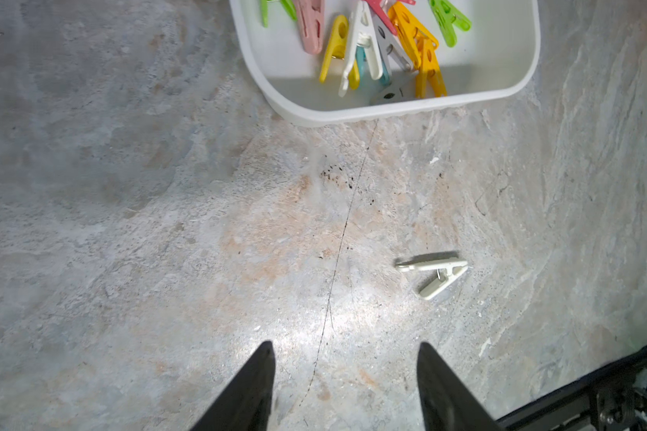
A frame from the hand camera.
> Operator check: the storage box at x=381, y=114 left or right of TCP?
right
> Determine if the end effector, advanced 0.08 m along its pointing direction, would still be short of the storage box at x=381, y=114. (yes/no)
yes
> Work out how far the white clothespin at x=434, y=265 is from the camera's viewpoint. Give it in m.
approx. 0.257 m
